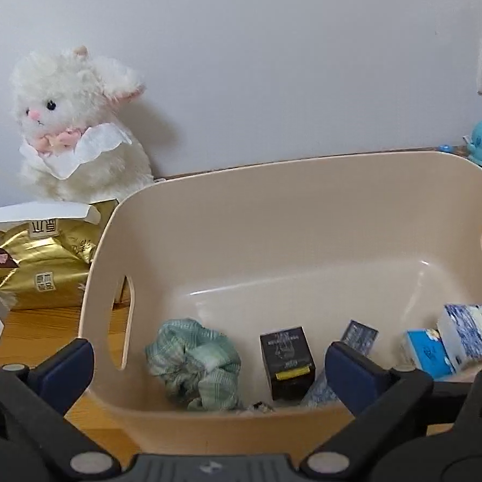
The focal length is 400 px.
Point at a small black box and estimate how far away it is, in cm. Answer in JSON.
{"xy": [287, 361], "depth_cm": 27.0}
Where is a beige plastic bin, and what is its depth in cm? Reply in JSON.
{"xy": [308, 199], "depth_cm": 32.1}
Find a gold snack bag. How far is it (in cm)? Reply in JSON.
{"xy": [43, 263], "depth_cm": 37.0}
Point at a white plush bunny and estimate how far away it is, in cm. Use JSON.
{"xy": [75, 123], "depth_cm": 39.9}
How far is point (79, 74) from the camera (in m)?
0.38
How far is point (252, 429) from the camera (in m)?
0.16
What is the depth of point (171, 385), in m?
0.27
